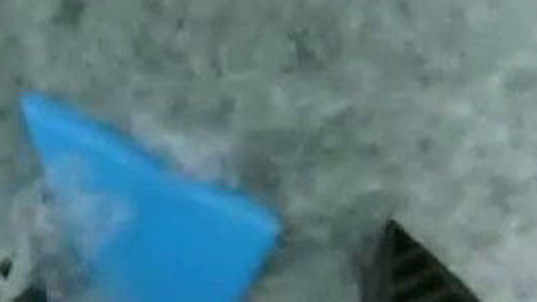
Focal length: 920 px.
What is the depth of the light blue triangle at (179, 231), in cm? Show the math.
Actual size: about 2.3 cm
Endpoints: (89, 268), (253, 201)
Apparent size = sqrt((253 - 89)^2 + (268 - 201)^2) = 177 px
Distance from the camera = focal length * actual size / apparent size = 920 * 2.3 / 177 = 12.0 cm
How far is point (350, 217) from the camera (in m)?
0.12
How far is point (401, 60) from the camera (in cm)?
11.6
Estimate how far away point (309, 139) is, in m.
0.12
